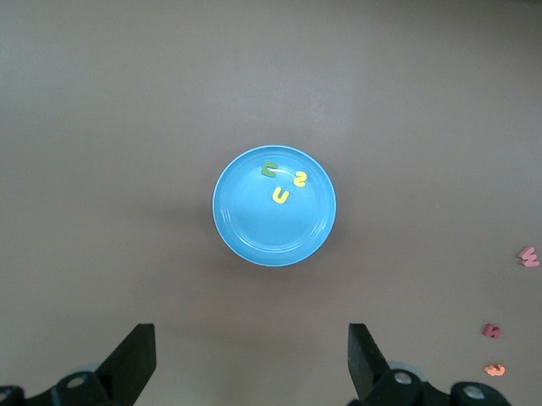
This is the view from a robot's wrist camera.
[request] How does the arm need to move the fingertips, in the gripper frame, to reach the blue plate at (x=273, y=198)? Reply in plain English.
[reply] 10 millimetres right, 43 millimetres up and 382 millimetres forward to reach the blue plate.
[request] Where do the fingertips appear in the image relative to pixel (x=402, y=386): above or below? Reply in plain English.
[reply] In the image, the fingertips are above pixel (x=402, y=386).
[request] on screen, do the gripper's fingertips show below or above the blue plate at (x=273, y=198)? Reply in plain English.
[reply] The gripper's fingertips appear below the blue plate at (x=273, y=198) in the image.
